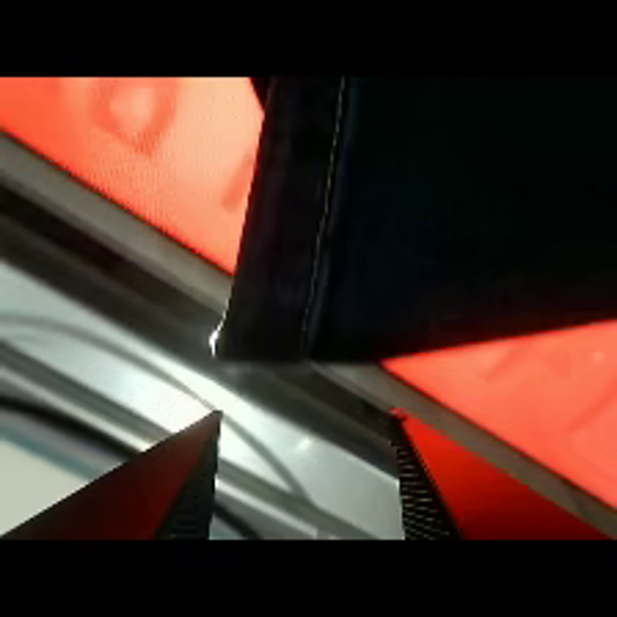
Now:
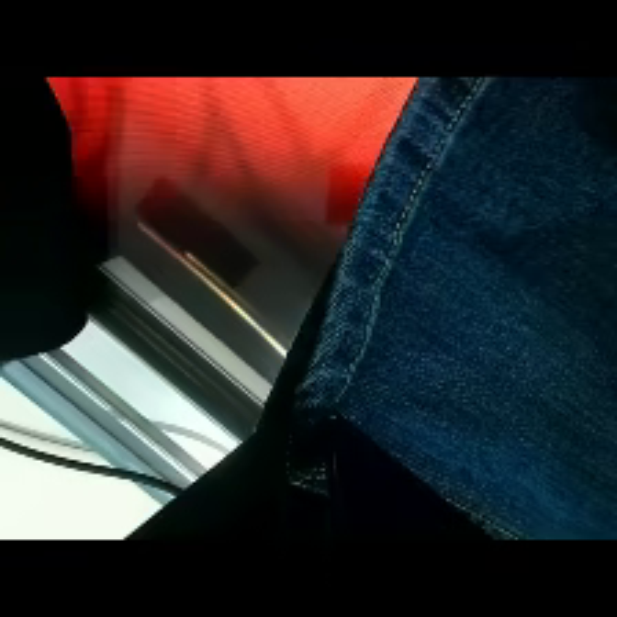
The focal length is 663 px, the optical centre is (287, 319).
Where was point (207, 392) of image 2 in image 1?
[45, 247]
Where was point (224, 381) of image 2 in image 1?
[64, 222]
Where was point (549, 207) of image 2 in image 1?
out of view
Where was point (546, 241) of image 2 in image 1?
out of view
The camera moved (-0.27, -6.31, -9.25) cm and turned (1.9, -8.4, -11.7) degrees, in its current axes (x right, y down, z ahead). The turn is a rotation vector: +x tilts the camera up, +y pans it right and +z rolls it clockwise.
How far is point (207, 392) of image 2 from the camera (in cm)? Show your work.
Match in image 1: (45, 247)
Lens distortion: small
Without the rotation = (45, 247) rotated by (-1.9, 8.4, 11.7) degrees = (167, 236)
Disparity in y = 236 - 392 = -156 px
Pixels from centre = 236 - 319 = -83 px
Depth = (focal length * move down - pixels from centre * move ahead) / disparity = (663 * (-6.31) - (-83) * (-9.25)) / (-156) = (-4183.53 - 767.75) / (-156) = -4951.28 / (-156) = 31.7 cm
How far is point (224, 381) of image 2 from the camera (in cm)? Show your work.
Match in image 1: (64, 222)
Lens distortion: small
Without the rotation = (64, 222) rotated by (-1.9, 8.4, 11.7) degrees = (189, 215)
Disparity in y = 215 - 381 = -166 px
Pixels from centre = 215 - 319 = -104 px
Depth = (focal length * move down - pixels from centre * move ahead) / disparity = (663 * (-6.31) - (-104) * (-9.25)) / (-166) = (-4183.53 - 962) / (-166) = -5145.53 / (-166) = 31.0 cm
